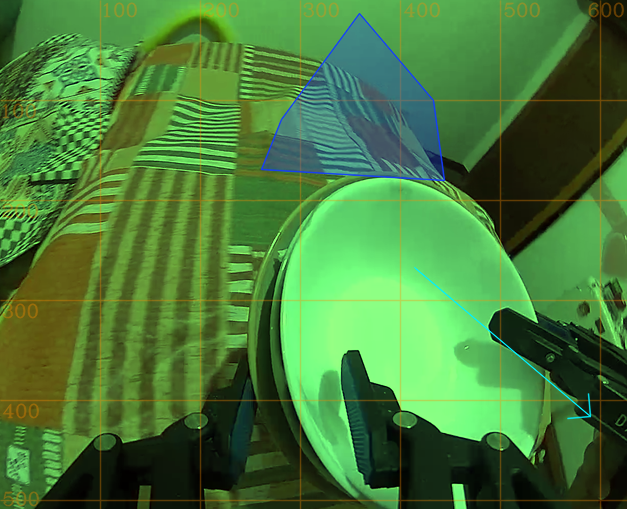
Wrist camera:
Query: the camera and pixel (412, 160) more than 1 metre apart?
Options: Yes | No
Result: No
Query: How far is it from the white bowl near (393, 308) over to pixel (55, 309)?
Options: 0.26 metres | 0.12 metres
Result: 0.26 metres
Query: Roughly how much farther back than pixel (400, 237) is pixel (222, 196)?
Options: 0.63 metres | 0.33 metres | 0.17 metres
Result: 0.17 metres
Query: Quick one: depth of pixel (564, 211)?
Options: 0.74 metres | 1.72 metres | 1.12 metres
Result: 1.12 metres
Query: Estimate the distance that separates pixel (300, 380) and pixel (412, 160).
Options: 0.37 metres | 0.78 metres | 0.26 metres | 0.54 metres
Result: 0.54 metres
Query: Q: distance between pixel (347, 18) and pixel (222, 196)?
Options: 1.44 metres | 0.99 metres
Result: 1.44 metres
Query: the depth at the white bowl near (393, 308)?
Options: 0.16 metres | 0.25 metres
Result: 0.16 metres
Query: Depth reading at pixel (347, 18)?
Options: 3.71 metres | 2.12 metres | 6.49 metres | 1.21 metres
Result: 1.21 metres
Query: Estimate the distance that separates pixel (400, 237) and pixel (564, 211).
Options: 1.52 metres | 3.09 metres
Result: 1.52 metres
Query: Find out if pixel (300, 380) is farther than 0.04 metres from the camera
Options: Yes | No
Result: Yes
